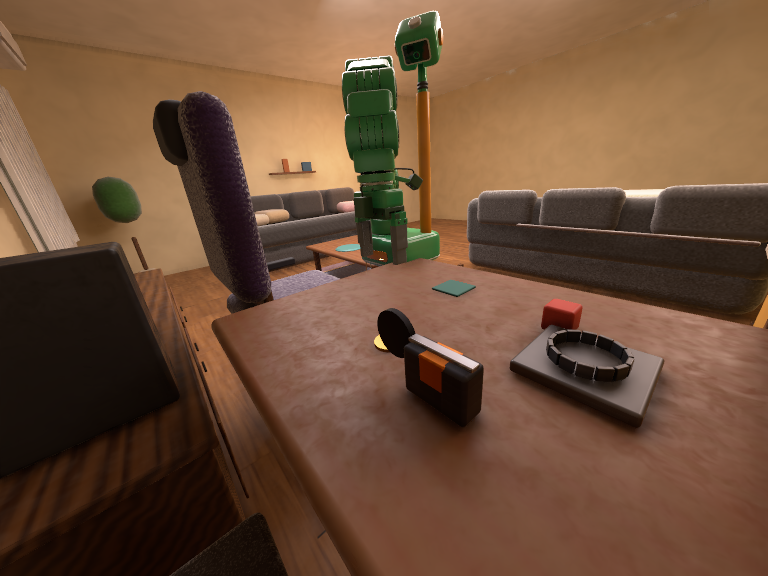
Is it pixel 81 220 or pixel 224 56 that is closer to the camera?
pixel 81 220

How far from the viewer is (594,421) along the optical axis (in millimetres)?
388

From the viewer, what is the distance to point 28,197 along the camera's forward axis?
7.354ft

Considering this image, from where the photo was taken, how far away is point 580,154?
190.87 inches

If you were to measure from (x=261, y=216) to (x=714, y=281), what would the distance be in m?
4.676

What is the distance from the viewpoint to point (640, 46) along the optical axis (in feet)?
13.029

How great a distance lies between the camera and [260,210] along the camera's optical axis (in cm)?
442.3

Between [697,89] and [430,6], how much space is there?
148.60 inches

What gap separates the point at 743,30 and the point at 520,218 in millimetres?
3861

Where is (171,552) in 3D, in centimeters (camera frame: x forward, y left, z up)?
(69.6, 53.6, -66.7)

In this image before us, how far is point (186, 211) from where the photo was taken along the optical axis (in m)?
4.245

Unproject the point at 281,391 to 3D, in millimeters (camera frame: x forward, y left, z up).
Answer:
(496, 184, -186)

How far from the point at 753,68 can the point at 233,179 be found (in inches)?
236.49

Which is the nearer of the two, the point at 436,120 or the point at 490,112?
the point at 490,112

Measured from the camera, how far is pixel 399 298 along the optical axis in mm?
839

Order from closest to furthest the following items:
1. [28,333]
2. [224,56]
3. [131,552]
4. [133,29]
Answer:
[28,333] → [131,552] → [133,29] → [224,56]

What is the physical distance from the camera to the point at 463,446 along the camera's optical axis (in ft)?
1.209

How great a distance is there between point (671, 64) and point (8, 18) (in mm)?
7739

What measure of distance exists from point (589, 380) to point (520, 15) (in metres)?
4.792

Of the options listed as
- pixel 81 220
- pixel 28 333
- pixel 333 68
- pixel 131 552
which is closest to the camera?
pixel 28 333

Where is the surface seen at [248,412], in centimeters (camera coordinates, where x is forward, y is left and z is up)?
(148.8, 73.1, -67.2)

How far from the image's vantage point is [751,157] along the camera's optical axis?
354.0 centimetres
